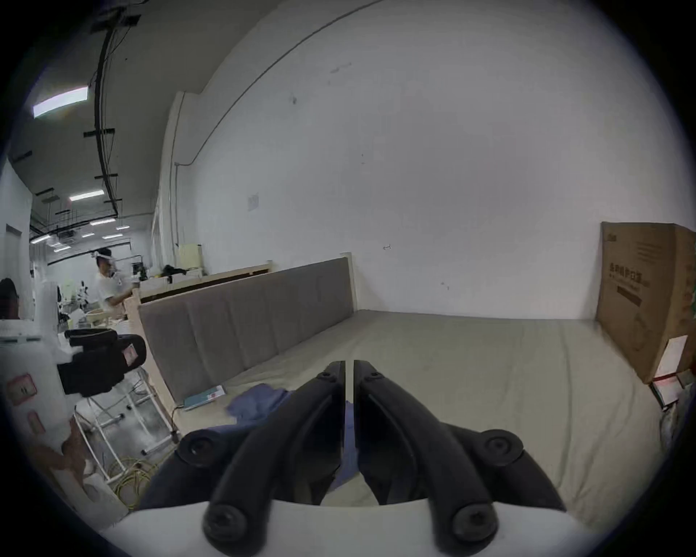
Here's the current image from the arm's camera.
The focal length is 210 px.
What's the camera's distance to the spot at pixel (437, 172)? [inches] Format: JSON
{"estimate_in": 36}

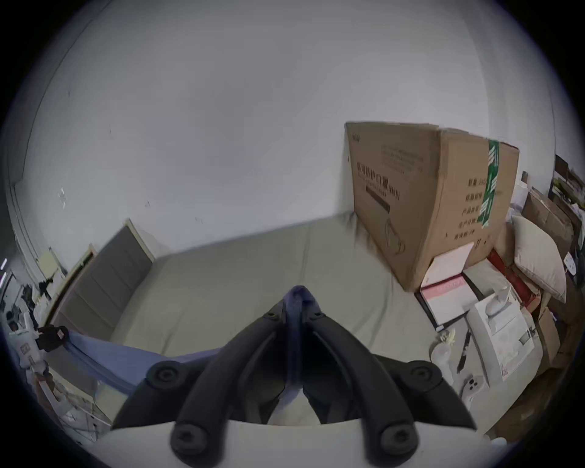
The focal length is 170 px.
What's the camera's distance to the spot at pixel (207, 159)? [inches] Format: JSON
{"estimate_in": 30}

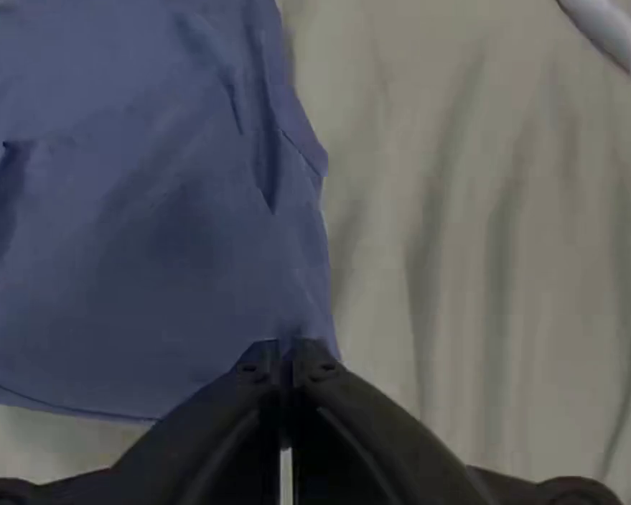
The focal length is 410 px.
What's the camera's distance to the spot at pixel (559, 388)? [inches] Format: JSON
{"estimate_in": 7}

